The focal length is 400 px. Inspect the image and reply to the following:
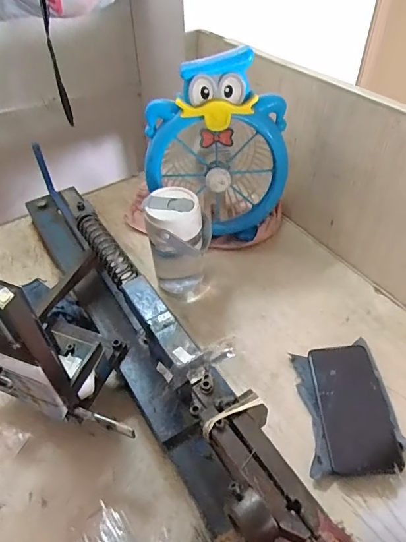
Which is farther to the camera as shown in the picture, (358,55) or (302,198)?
(358,55)

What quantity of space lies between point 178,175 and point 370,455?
529mm

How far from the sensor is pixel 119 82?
110.4 centimetres

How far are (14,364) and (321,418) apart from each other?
35.7 cm

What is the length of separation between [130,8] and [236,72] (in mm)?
596

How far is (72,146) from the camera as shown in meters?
1.13

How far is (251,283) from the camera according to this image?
26.04 inches

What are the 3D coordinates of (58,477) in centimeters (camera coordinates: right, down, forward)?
(-16.9, 24.1, 46.9)

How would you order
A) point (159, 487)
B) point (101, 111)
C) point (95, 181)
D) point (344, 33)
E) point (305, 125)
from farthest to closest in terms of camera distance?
1. point (344, 33)
2. point (95, 181)
3. point (101, 111)
4. point (305, 125)
5. point (159, 487)

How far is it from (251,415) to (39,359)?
0.19 m

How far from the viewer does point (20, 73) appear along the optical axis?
966 millimetres

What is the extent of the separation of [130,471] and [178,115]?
47.8 centimetres

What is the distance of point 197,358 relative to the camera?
383 mm

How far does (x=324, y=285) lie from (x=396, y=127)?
10.07 inches

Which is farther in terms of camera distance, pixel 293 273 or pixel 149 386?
pixel 293 273

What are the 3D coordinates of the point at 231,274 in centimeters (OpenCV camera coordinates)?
(4.8, 0.6, 67.7)

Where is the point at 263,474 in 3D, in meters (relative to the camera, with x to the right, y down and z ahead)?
(0.046, 0.156, 0.307)

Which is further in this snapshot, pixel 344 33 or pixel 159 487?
pixel 344 33

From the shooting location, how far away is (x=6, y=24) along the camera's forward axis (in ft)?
2.66

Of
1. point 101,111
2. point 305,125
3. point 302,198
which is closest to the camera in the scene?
point 305,125

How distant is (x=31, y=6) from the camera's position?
0.77 meters

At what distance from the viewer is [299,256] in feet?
2.33

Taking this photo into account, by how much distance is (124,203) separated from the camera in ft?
2.70
